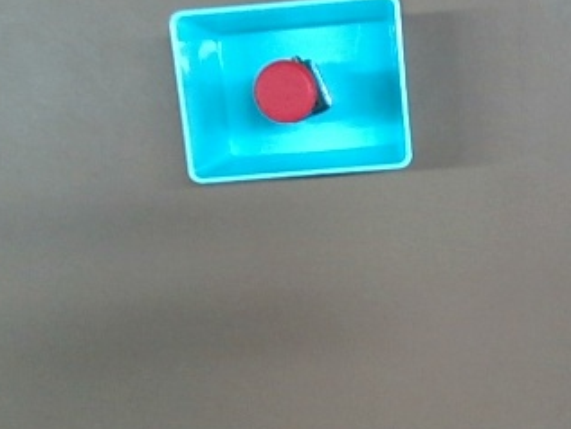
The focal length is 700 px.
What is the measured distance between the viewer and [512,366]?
1.700ft

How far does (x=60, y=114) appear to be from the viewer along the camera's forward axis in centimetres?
54.7

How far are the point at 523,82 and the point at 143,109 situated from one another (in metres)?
0.279

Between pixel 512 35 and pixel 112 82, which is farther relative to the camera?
pixel 112 82

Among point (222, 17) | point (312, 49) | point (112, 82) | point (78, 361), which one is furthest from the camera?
point (78, 361)

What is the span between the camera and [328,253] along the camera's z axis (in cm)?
52.9

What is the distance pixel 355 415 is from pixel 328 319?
0.081m

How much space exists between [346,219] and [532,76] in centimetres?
17.0

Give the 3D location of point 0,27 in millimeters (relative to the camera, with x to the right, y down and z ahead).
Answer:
(-206, -137, 543)

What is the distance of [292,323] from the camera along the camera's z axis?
1.785 ft

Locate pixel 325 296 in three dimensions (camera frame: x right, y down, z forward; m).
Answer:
(0.031, 0.062, 0.535)

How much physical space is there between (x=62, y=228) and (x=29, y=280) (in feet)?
0.168

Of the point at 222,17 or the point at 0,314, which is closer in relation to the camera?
the point at 222,17

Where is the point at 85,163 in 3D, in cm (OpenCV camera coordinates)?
(-14.8, -3.9, 55.1)

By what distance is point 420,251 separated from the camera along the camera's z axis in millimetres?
515

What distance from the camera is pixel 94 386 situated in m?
0.585

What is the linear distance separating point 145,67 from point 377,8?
18.2 cm

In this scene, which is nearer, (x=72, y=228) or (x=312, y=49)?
(x=312, y=49)

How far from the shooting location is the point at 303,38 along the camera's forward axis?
50.2 cm

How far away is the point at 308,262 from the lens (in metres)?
0.533

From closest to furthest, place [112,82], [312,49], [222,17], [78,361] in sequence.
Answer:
[222,17] → [312,49] → [112,82] → [78,361]

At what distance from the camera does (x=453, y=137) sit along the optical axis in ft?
1.626

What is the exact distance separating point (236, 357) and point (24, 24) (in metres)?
0.294
